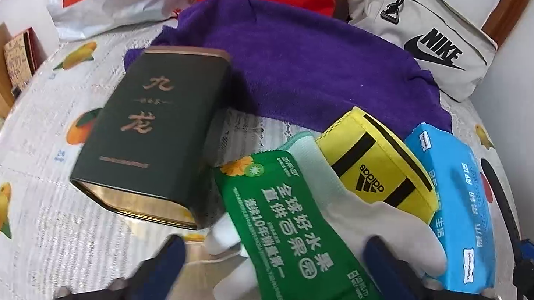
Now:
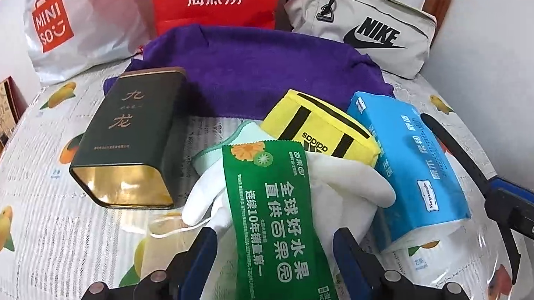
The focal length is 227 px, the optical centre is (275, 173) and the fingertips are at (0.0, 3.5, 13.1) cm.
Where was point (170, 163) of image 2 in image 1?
[198, 174]
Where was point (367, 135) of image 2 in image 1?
[430, 187]
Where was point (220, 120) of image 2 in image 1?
[262, 121]
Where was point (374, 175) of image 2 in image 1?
[429, 238]
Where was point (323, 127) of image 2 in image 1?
[385, 164]
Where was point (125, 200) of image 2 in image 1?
[137, 210]
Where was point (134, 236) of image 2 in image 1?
[147, 252]
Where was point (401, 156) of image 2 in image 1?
[454, 213]
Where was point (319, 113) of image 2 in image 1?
[384, 145]
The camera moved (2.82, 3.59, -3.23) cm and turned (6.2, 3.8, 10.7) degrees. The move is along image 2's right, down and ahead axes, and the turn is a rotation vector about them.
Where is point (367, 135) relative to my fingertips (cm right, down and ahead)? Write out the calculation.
Same point in image 1: (430, 187)
Lens distortion: large, but it mostly cancels out here
Without the rotation = (430, 187) rotated by (-6.2, -3.8, -10.7) degrees = (412, 184)
Shift in y = 184 − 135 = 49 px
Pixels from centre = 184 − 173 = 11 px
Depth = (focal length × move down − pixels from centre × move ahead) ÷ shift = (227 × 3.59 − 11 × (-3.23)) ÷ 49 = (814.93 − (-35.53)) ÷ 49 = 850.46 ÷ 49 = 17.4 cm
Right of the camera ≈ 7.5 cm
Down from the camera ≈ -3.1 cm
Offset = (right, down, depth) − fingertips = (7.5, -3.1, 17.4) − (0.0, 3.5, 13.1) = (7.5, -6.6, 4.3) cm
Between the fingers? no
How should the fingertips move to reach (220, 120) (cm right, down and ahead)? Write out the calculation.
Same point in image 1: (262, 121)
Lens distortion: small
Without the rotation = (262, 121) rotated by (-6.2, -3.8, -10.7) degrees = (240, 151)
Shift in y = 151 − 120 = 31 px
Pixels from centre = 151 − 173 = -22 px
Depth = (focal length × move down − pixels from centre × move ahead) ÷ shift = (227 × 3.59 − (-22) × (-3.23)) ÷ 31 = (814.93 − 71.06) ÷ 31 = 743.87 ÷ 31 = 24.0 cm
Right of the camera ≈ -6.1 cm
Down from the camera ≈ -5.9 cm
Offset = (right, down, depth) − fingertips = (-6.1, -5.9, 24.0) − (0.0, 3.5, 13.1) = (-6.1, -9.4, 10.9) cm
Between the fingers? no
